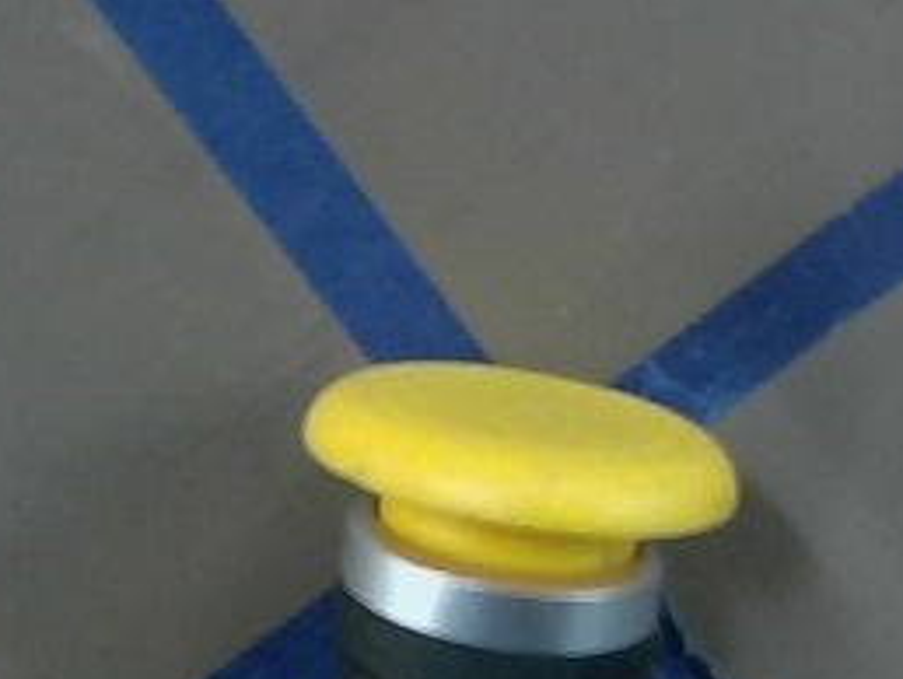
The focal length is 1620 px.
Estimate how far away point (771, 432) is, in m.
0.168
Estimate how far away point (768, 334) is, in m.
0.167
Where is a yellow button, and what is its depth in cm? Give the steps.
Location: (502, 470)
Edge pixels: (306, 442), (731, 507)
Size in the image = √((731 - 306)² + (507 - 442)²) = 430 px
Real size ≈ 3.8 cm
Distance from the camera = focal length · real size / size in the image = 1620 · 3.8 / 430 = 14.3 cm
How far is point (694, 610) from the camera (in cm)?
17.1
